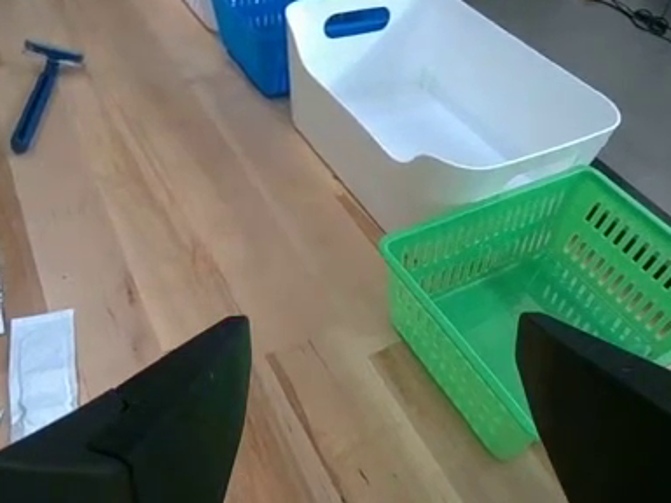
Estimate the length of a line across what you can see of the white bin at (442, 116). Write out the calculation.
Physical span ≈ 16.6 cm
Opposite edges: (301, 131), (534, 50)
Apparent span = √((534 − 301)² + (131 − 50)²) = 247 px
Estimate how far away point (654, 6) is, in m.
3.038
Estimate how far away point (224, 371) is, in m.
0.086
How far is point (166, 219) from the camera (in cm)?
34.3
